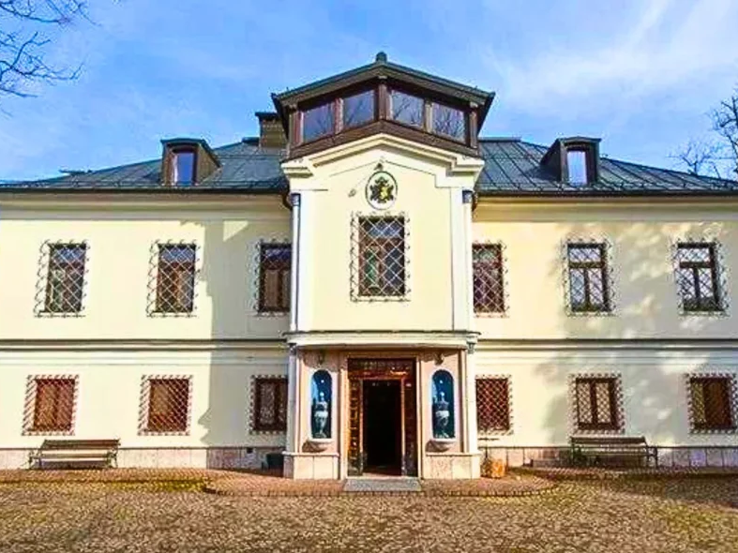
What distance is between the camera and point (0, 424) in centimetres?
1384

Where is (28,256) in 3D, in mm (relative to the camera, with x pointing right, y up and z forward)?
(-8024, 478, 14683)

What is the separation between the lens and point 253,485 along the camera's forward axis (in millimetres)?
11063

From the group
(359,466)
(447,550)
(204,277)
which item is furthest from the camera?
(204,277)

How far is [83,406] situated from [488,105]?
37.1ft

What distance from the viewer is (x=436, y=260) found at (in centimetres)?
1283

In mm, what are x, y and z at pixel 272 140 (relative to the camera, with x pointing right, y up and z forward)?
(-2841, 4026, 18246)

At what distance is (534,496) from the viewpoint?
34.0ft

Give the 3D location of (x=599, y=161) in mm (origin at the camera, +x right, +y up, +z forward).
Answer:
(6083, 3029, 16177)

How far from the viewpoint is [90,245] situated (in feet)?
48.3

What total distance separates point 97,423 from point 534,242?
1083 centimetres

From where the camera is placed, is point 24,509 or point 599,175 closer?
point 24,509

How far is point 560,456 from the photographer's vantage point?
1353cm

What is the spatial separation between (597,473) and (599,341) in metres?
3.22

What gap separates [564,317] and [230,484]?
26.9ft

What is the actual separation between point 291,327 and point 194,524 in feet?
16.2

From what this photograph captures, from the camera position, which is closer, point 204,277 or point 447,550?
point 447,550

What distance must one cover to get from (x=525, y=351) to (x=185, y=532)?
8.72m

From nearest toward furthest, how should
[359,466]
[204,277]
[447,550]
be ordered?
[447,550] → [359,466] → [204,277]

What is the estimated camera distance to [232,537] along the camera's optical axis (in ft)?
25.0

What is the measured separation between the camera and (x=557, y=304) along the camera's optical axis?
566 inches

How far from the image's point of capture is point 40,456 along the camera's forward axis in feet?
44.3
